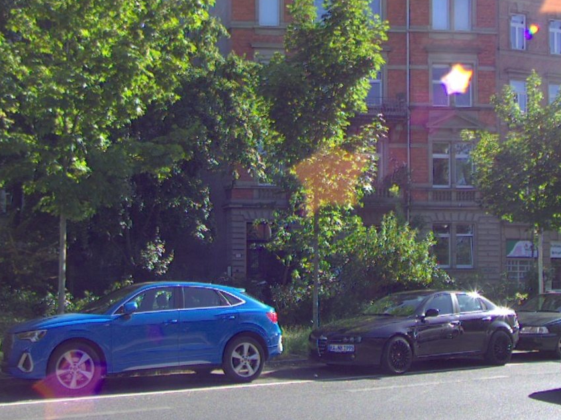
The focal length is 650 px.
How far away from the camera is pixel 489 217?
3280 centimetres

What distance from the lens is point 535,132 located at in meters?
17.8

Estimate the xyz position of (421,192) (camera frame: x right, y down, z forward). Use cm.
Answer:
(680, -76, 3247)

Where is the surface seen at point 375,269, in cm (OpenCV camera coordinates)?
(303, 186, 2112)

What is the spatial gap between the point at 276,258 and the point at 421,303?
9.65m

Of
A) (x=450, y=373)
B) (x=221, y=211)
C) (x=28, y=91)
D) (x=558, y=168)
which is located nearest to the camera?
(x=450, y=373)

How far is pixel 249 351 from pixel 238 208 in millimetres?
21055

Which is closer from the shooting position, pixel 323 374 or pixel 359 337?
pixel 323 374

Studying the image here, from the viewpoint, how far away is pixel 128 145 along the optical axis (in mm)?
12472

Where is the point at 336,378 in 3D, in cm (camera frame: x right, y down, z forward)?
(80, 233, 929)

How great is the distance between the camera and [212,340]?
9.90m

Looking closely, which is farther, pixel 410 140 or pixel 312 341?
pixel 410 140

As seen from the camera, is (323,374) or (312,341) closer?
(323,374)

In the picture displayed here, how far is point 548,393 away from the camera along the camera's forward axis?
26.6 feet

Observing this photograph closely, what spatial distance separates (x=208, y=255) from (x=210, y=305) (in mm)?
23047

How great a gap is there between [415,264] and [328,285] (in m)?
4.06

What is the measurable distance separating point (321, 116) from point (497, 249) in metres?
21.4

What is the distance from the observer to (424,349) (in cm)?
1346

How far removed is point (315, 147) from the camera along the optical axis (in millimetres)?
13765

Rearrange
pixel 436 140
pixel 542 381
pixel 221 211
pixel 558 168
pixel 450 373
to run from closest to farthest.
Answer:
pixel 542 381
pixel 450 373
pixel 558 168
pixel 221 211
pixel 436 140

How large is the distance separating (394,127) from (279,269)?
46.8ft

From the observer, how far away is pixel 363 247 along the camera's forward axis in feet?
65.8

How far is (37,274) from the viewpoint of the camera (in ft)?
58.3
